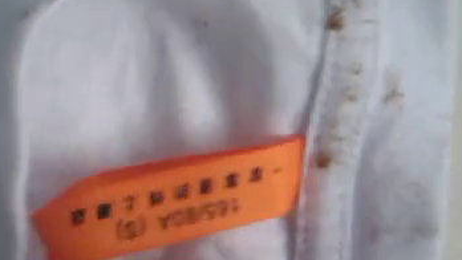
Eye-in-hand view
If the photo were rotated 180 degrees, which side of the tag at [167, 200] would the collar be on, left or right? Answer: left
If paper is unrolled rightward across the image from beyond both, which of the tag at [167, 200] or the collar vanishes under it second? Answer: the collar
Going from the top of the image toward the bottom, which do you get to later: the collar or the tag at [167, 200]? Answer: the tag
